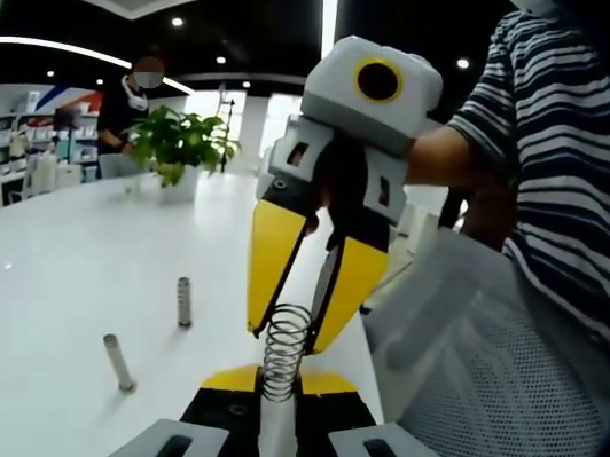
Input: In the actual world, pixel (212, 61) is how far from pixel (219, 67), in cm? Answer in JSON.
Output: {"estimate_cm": 22.9}
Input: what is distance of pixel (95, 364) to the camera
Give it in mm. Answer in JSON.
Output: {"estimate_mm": 128}
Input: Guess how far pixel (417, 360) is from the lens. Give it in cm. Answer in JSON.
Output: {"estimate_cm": 22.2}
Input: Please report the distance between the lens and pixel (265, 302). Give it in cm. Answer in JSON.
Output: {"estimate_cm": 7.6}
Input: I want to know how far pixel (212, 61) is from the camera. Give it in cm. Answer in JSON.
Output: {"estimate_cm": 358.4}
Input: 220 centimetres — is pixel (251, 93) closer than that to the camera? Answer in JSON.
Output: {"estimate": false}
